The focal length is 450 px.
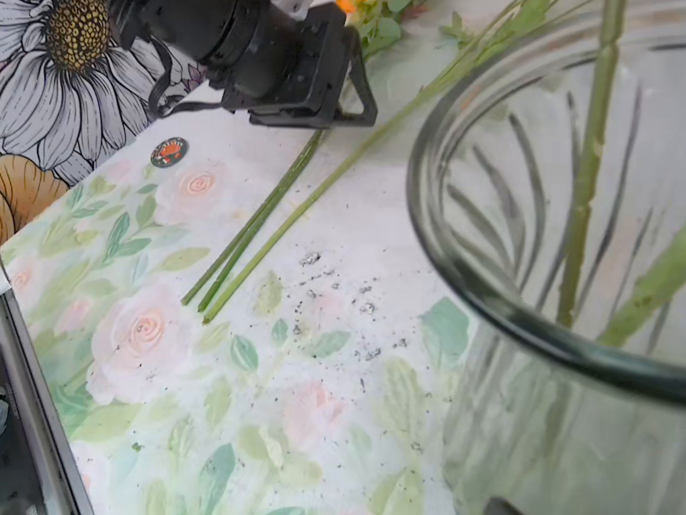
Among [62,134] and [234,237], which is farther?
[62,134]

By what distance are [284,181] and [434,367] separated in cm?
22.8

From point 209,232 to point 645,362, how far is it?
40.5 cm

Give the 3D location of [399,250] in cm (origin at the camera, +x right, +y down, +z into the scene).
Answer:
(4.1, -0.4, 37.6)

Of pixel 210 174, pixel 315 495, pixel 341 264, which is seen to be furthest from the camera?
pixel 210 174

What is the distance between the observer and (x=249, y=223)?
430 mm

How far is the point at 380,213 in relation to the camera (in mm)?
404

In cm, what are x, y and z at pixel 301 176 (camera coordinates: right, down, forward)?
(-4.6, -7.6, 45.7)

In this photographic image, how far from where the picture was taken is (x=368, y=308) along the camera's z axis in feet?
1.15

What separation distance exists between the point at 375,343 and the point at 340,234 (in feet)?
0.34

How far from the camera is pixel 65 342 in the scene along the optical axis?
0.39 meters

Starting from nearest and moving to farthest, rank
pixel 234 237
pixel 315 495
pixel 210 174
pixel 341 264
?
1. pixel 315 495
2. pixel 341 264
3. pixel 234 237
4. pixel 210 174

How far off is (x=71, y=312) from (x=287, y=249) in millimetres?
232

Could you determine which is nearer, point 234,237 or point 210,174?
point 234,237

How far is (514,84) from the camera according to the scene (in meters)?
0.13

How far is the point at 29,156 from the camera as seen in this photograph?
0.55 metres

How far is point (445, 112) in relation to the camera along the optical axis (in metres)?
0.12

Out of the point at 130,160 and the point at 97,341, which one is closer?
the point at 97,341

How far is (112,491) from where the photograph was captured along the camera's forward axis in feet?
0.98

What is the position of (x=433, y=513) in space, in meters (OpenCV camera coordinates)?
(0.047, 0.133, 0.262)

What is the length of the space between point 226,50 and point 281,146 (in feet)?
0.72

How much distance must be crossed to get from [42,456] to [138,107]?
484mm

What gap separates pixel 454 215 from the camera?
0.370 ft
